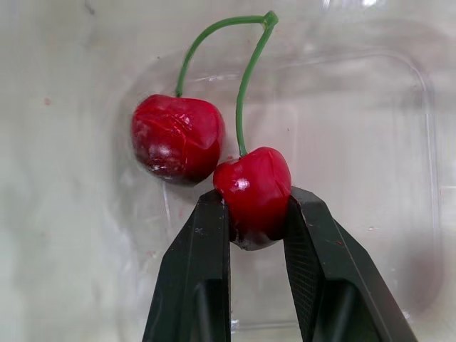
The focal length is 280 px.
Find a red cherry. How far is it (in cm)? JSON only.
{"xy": [178, 132], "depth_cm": 8.1}
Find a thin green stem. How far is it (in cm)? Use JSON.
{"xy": [252, 19], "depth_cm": 9.4}
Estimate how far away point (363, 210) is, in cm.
9.8
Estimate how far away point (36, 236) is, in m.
0.111
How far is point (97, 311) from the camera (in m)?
0.112
